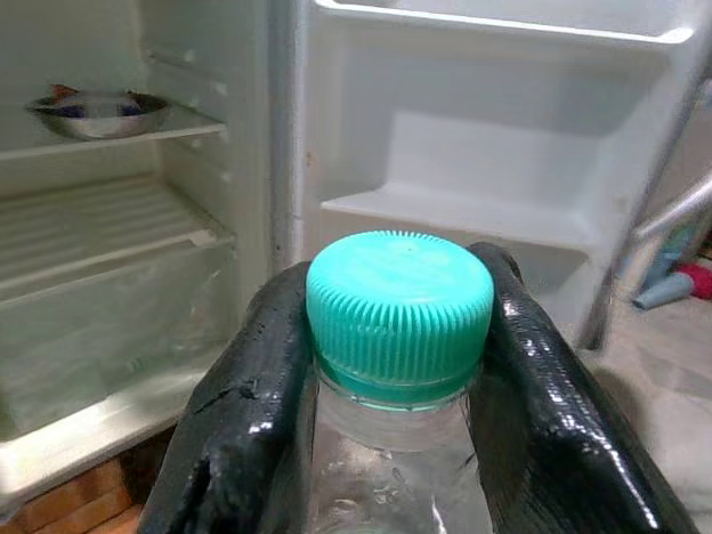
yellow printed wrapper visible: no
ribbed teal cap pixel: (x=401, y=312)
